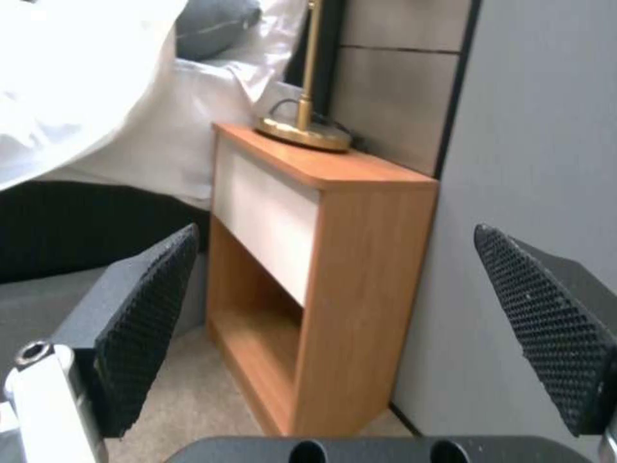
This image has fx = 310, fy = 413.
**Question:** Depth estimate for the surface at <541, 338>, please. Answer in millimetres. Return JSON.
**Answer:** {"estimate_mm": 86}

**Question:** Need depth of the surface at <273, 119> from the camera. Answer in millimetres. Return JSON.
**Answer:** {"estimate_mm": 714}

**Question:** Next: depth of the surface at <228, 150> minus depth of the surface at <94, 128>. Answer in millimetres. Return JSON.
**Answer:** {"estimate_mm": 162}

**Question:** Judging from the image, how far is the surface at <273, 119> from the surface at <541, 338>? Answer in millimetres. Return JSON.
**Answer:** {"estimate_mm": 678}

